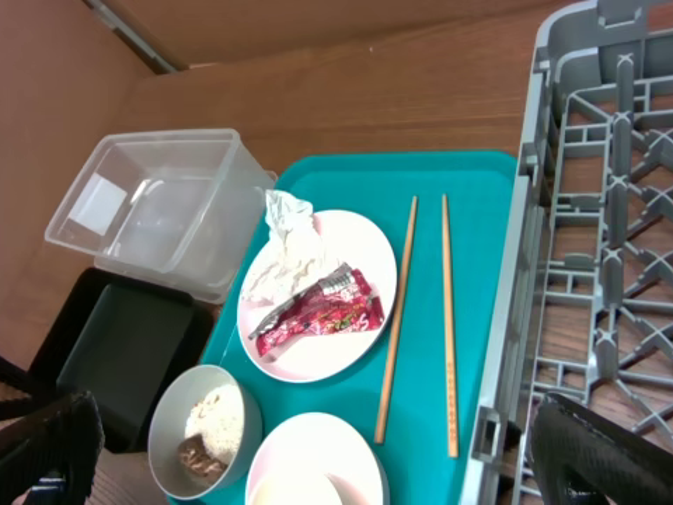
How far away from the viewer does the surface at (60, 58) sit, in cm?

84.6

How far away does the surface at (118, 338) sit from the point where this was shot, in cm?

60.8

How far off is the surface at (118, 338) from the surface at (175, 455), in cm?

22.5

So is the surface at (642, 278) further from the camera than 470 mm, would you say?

No.

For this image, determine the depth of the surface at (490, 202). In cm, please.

43.5

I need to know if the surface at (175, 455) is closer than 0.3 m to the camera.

No.

